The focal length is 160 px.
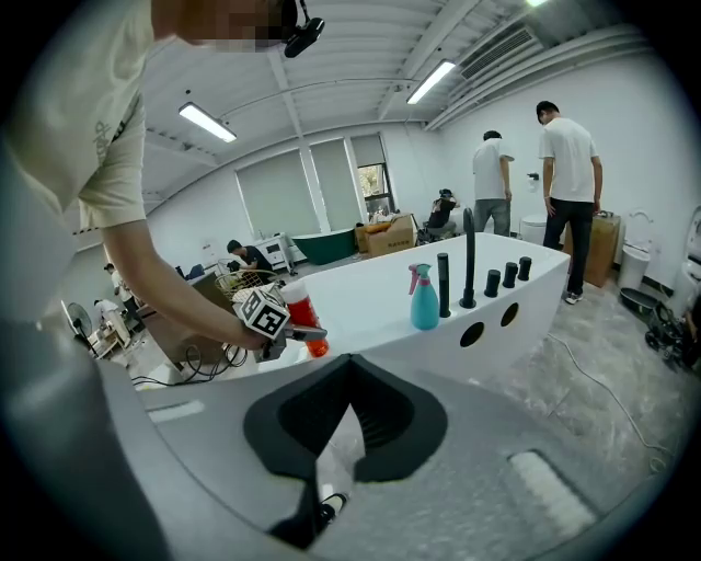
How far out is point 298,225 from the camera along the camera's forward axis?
337.7 cm

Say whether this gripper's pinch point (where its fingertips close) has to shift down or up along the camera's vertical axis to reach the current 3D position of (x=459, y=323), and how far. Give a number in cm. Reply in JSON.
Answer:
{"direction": "down", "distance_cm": 8.2}

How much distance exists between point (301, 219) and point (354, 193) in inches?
49.31

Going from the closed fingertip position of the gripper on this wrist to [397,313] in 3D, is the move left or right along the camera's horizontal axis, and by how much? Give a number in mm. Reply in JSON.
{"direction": "right", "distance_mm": 159}

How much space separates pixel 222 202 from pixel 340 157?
2676 mm

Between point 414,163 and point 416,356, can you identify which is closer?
point 416,356

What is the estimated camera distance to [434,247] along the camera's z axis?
3.400ft

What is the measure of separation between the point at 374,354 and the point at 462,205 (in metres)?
3.888

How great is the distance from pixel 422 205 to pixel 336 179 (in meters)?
1.965

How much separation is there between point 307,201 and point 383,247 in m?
1.940

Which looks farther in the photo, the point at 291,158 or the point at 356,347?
the point at 291,158

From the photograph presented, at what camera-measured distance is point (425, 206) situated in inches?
134.41

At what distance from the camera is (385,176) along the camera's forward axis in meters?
3.362

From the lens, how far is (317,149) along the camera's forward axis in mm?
2867

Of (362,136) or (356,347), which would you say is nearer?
(356,347)

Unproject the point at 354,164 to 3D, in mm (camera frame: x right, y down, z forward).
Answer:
(71, -2355, 3043)

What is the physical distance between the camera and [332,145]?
2867mm

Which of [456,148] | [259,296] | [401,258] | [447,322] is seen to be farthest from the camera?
[456,148]

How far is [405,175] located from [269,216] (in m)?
3.047

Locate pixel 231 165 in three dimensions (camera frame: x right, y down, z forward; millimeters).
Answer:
(-2493, -2359, 2632)

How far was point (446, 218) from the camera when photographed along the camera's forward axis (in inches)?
98.78

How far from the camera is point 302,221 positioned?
11.045 feet

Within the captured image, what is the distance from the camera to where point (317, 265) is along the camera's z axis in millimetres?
3211

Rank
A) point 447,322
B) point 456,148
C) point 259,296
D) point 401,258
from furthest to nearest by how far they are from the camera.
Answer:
point 456,148, point 401,258, point 447,322, point 259,296

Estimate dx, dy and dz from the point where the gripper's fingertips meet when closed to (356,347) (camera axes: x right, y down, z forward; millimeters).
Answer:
(22, 136, 327)

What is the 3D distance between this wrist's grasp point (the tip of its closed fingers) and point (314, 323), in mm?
306

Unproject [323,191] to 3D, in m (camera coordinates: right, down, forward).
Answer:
(-0.569, -1.829, 3.210)
